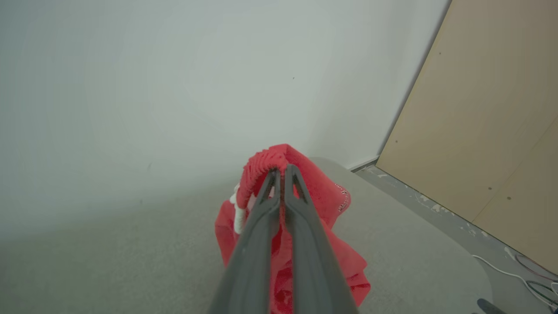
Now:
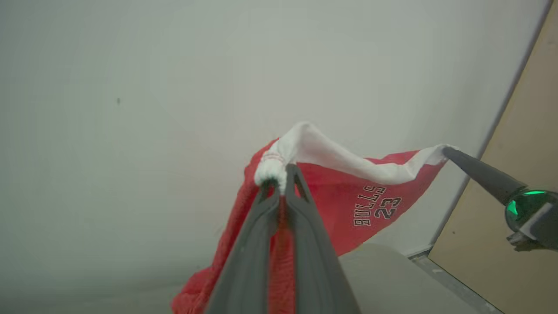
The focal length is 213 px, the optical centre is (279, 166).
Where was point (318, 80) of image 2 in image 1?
out of view
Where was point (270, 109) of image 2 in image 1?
[167, 20]
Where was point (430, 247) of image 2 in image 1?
[377, 157]
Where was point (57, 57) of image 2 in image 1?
out of view
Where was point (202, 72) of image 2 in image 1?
out of view
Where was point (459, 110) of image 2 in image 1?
[399, 13]
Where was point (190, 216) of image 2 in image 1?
[111, 152]
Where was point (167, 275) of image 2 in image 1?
[108, 211]
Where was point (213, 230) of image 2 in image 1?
[142, 162]
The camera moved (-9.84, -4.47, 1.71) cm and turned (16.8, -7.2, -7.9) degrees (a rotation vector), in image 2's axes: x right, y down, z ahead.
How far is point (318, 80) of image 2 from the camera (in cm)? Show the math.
In image 1: out of view, so can't triangulate
Estimated depth ≈ 46.6 cm
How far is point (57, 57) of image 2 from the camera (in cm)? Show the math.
In image 1: out of view, so can't triangulate
Estimated depth ≈ 25.5 cm
